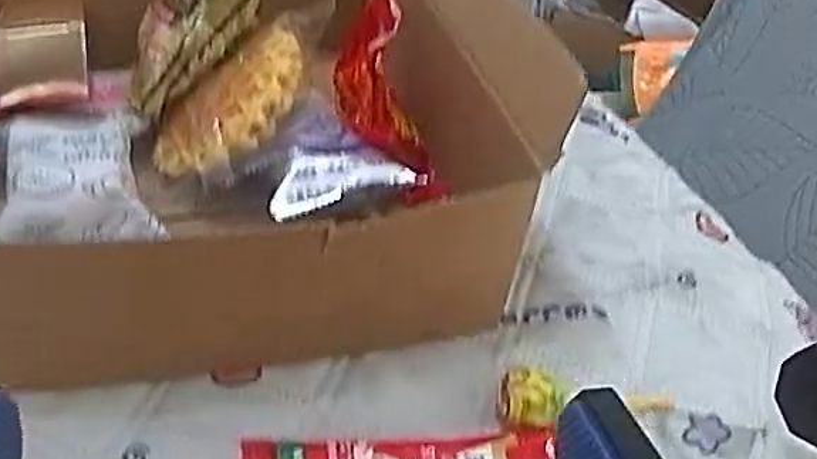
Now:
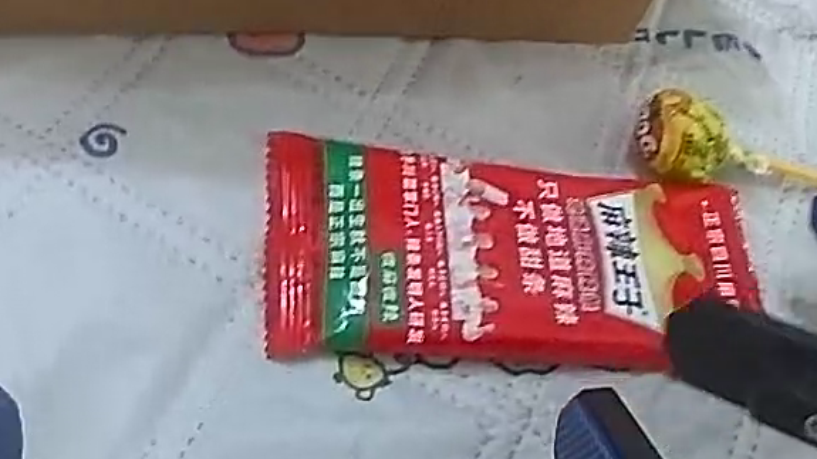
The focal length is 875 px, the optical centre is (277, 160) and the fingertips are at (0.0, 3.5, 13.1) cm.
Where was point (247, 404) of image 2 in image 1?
out of view
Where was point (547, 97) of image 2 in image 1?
[434, 382]
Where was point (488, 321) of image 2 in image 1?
out of view
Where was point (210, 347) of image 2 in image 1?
out of view
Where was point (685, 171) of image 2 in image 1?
[530, 422]
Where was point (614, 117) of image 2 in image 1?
[485, 387]
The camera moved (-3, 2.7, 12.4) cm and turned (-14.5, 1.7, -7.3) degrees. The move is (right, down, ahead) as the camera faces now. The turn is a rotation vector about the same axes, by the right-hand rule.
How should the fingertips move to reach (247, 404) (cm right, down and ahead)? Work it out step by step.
In image 1: out of view, so can't triangulate
Depth by eye: about 17.7 cm
Right of the camera: about -0.6 cm
Down from the camera: about 5.1 cm
Offset = (right, down, depth) - fingertips = (-0.6, 5.1, 17.7) - (0.0, 3.5, 13.1) = (-0.6, 1.6, 4.6) cm
Between the fingers? no
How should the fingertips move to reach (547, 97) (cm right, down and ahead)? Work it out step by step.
In image 1: (434, 382)
Lens distortion: small
With the camera's turn undone = (434, 382) rotated by (14.5, -1.7, 7.3) degrees = (388, 172)
Parallax in x = 388 - 547 = -159 px
Pixels from centre = 388 - 277 = 111 px
Depth = (focal length * move right - pixels from centre * move ahead) / parallax = (875 * (-3) - 111 * 12.4) / (-159) = (-2625 - 1376.4) / (-159) = -4001.4 / (-159) = 25.2 cm
Right of the camera: about 8.1 cm
Down from the camera: about -1.9 cm
Offset = (right, down, depth) - fingertips = (8.1, -1.9, 25.2) - (0.0, 3.5, 13.1) = (8.1, -5.4, 12.1) cm
Between the fingers? no
